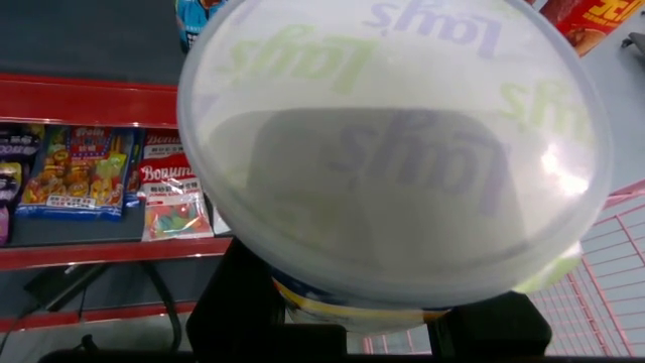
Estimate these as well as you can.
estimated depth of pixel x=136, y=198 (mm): 645
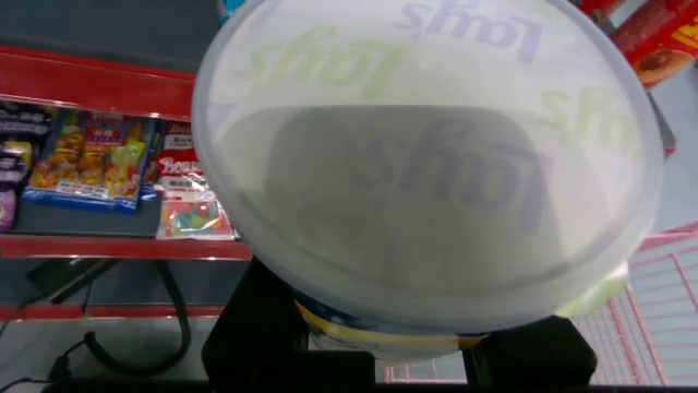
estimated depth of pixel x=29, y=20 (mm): 270
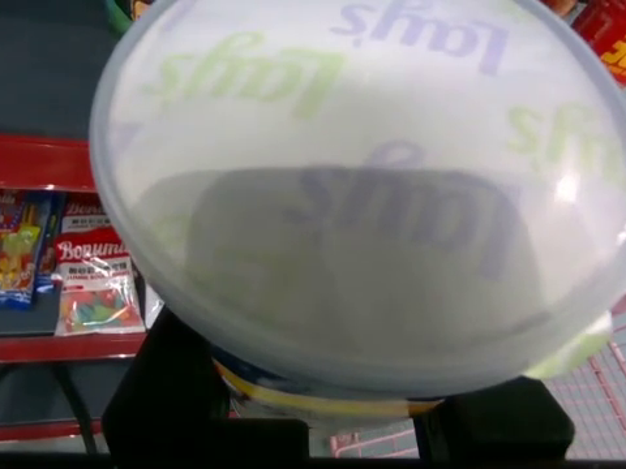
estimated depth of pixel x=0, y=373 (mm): 880
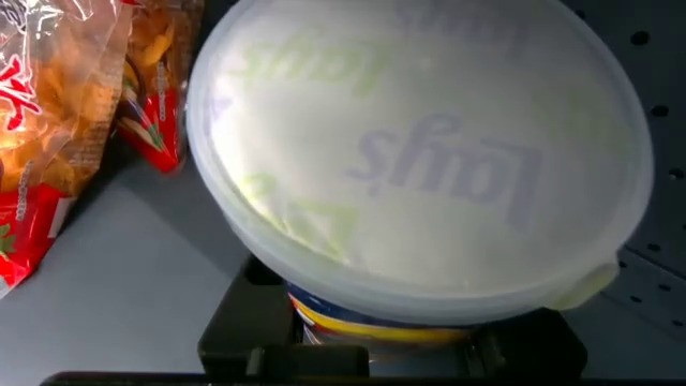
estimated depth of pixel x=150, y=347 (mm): 225
